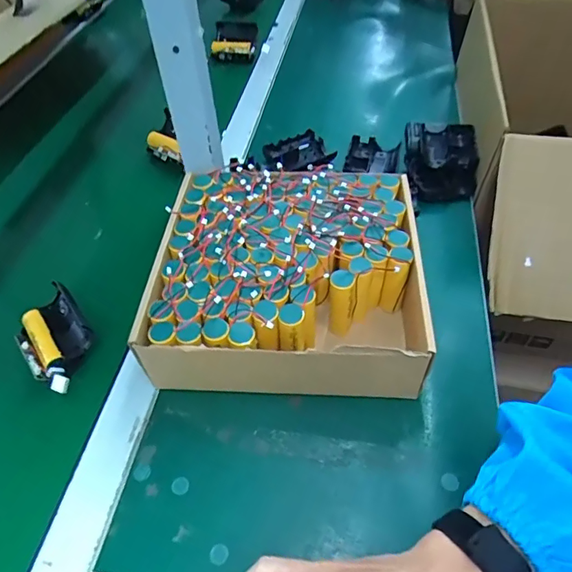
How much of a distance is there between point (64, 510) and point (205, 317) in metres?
0.181

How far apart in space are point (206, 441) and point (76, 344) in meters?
0.156

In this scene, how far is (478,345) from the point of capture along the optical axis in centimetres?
46.9

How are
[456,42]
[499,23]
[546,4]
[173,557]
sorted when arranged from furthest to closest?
1. [456,42]
2. [499,23]
3. [546,4]
4. [173,557]

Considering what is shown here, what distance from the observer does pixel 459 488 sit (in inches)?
14.53

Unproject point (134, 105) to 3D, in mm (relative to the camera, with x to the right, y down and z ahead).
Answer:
(-323, -385, 1026)

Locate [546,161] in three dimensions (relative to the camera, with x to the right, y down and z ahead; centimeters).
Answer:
(27.1, -12.9, 50.2)

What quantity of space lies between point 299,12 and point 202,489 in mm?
1055

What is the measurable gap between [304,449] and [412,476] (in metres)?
0.088

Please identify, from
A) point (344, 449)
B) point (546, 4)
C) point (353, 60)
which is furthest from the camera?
point (353, 60)

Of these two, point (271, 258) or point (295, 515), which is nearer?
point (295, 515)

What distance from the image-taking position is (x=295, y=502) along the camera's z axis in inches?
14.61

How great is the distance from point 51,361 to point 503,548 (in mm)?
384

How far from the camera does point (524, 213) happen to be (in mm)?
557

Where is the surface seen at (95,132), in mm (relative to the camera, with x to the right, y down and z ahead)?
(-415, -335, 1050)

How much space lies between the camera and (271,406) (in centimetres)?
42.1

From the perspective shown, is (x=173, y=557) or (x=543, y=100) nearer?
(x=173, y=557)

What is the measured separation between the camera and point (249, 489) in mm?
379

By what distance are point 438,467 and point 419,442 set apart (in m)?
0.023

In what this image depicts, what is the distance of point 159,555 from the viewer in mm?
352

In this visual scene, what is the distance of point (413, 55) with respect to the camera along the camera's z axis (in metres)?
0.877

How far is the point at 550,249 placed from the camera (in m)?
0.587

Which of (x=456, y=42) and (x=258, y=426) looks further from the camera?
(x=456, y=42)
